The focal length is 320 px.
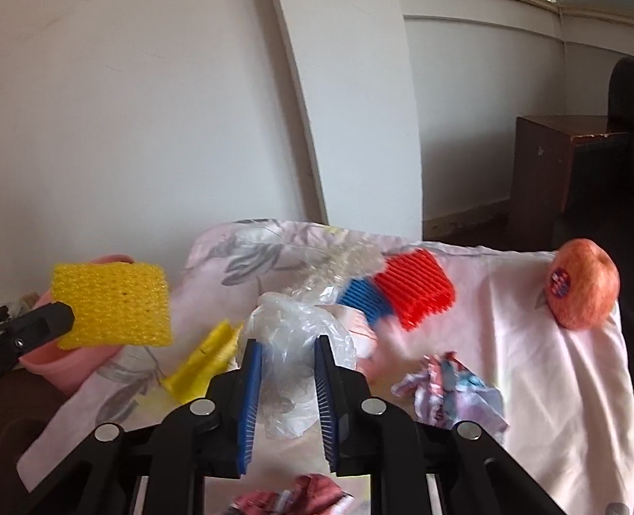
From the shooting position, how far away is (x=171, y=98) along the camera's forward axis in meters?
0.63

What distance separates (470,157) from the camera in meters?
1.07

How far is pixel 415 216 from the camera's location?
853 mm

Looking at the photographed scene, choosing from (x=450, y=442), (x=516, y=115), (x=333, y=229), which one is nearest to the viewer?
(x=450, y=442)

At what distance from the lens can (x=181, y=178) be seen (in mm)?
749

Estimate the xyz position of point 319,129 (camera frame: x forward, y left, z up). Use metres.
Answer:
(0.665, -0.009, 0.284)

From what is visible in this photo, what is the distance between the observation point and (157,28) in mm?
527

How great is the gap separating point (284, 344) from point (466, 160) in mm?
1189

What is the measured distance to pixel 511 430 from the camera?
17.6 centimetres

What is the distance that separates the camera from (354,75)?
0.62 m

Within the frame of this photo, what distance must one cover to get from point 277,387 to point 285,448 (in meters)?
0.12

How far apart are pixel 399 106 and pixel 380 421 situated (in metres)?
0.74

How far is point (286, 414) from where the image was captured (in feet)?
0.40

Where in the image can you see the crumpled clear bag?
(296, 338)

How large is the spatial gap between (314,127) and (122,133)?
473 mm

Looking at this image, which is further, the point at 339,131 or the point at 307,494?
the point at 339,131

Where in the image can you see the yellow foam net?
[113,305]

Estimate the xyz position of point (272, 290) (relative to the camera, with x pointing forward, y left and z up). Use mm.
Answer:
(347, 49, -36)
